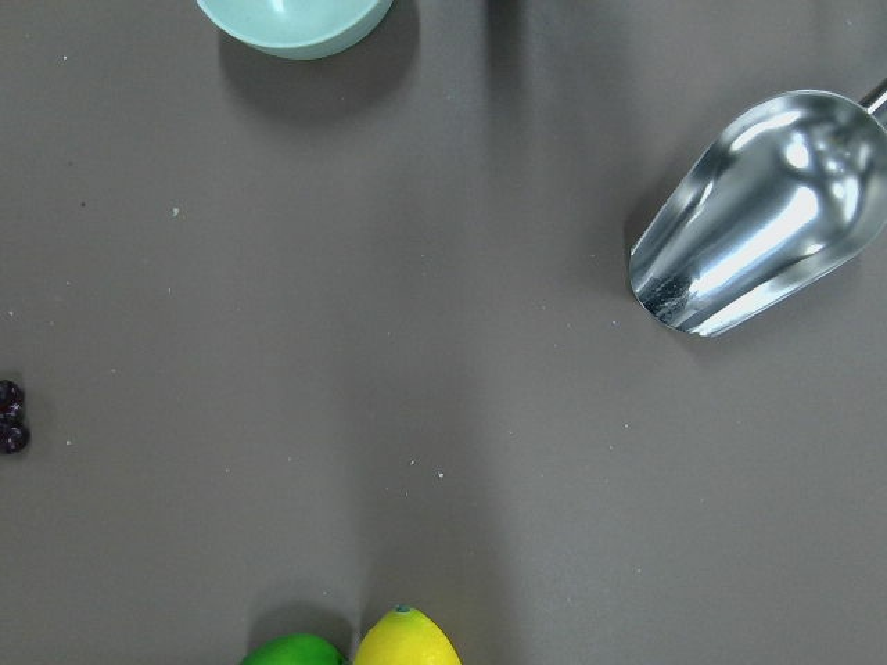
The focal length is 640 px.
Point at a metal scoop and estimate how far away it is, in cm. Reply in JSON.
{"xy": [783, 200], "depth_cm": 36.1}
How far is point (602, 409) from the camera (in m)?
0.39
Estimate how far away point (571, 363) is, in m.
0.40
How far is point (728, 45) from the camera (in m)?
0.39
